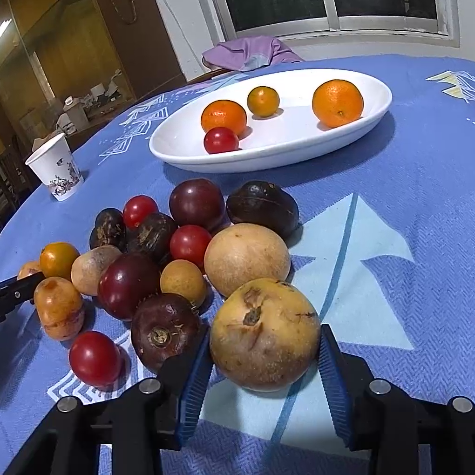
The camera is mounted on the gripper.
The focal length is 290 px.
Which way should the wrist shift in the image, left or right, to go from hovering above the dark purple fruit located at (165, 328) to hovering above the dull yellow-brown round fruit located at (265, 328)?
Options: left | right
Answer: right
In a mirror-image copy of this photo, is the dull yellow-brown round fruit located at (265, 328) to the right or left of the dark purple fruit located at (165, 328)?
Options: right | left
Answer: left
